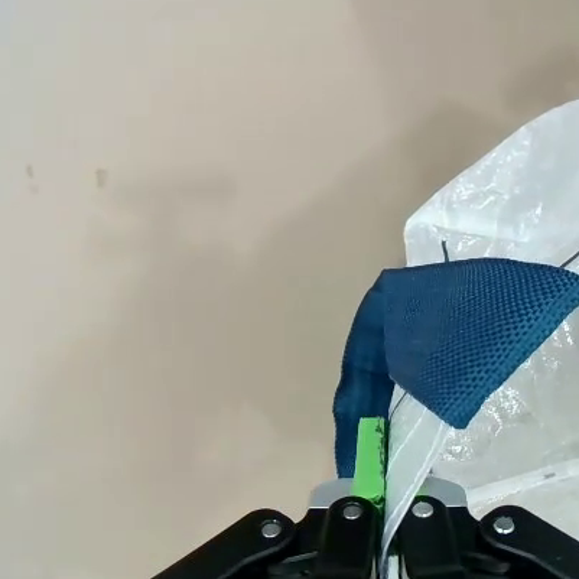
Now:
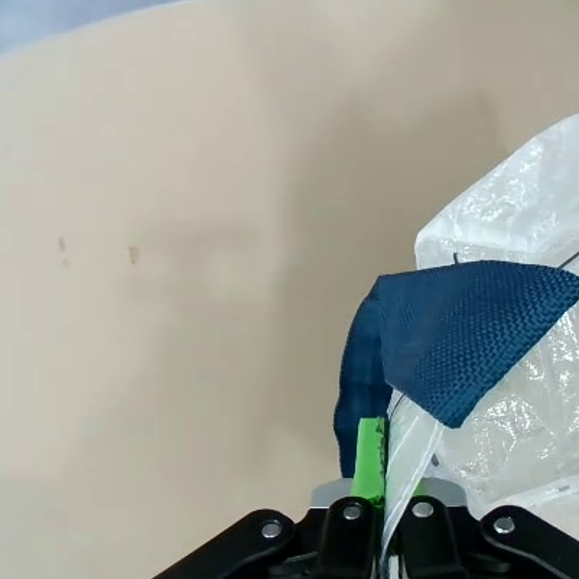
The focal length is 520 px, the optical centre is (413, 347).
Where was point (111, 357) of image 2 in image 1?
[76, 284]
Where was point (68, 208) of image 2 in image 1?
[36, 137]
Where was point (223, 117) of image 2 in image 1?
[193, 42]
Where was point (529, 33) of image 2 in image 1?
out of view
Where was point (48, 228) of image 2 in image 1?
[15, 158]
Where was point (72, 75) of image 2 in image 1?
[45, 7]
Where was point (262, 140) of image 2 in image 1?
[231, 64]
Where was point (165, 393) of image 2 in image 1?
[129, 319]
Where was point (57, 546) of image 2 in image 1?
[23, 483]
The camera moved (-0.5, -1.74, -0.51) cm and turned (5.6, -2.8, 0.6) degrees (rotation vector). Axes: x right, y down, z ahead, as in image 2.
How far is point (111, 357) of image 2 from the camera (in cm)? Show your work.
Same point in image 1: (76, 284)
Lens distortion: too large to triangulate
Depth by eye ≈ 33.1 cm
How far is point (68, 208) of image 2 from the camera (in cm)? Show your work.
Same point in image 1: (36, 137)
Lens distortion: too large to triangulate
Depth by eye ≈ 31.4 cm
